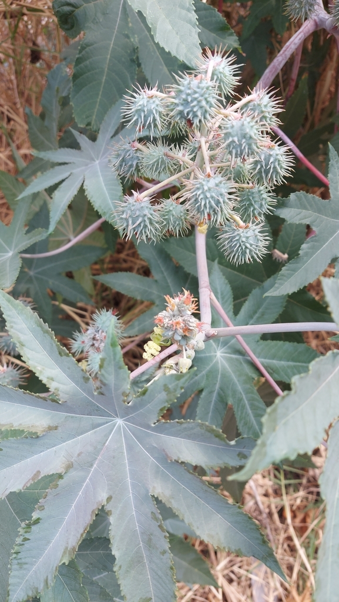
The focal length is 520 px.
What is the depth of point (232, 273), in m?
0.418
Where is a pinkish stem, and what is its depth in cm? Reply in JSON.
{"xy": [245, 345], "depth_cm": 33.8}
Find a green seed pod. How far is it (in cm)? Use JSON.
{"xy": [210, 198], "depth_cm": 26.6}
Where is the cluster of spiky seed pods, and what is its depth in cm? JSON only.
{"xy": [202, 160], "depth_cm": 29.0}
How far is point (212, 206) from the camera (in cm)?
26.9
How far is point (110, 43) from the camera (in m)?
0.378
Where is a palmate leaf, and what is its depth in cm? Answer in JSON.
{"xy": [238, 367], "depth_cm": 36.0}
